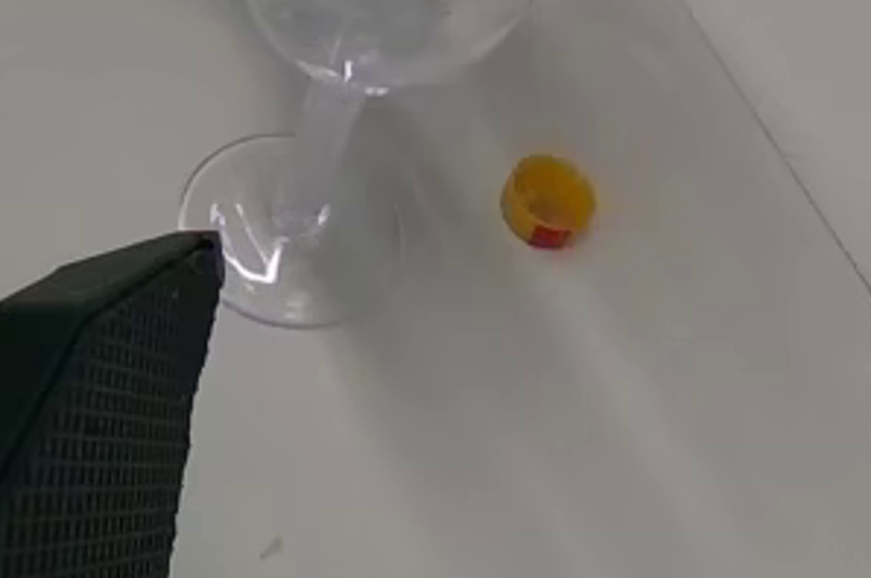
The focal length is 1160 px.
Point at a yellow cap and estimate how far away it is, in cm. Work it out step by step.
Position in the image: (550, 202)
Edges: (515, 169), (581, 235)
Size in pixels = √((581 − 515)² + (235 − 169)²) = 93 px
Physical size ≈ 3.0 cm
Distance from the camera = focal length × physical size ÷ size in pixels = 1160 × 3.0 ÷ 93 = 37.4 cm
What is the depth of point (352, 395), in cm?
32.0
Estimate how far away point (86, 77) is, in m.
0.354
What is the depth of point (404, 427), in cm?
31.9
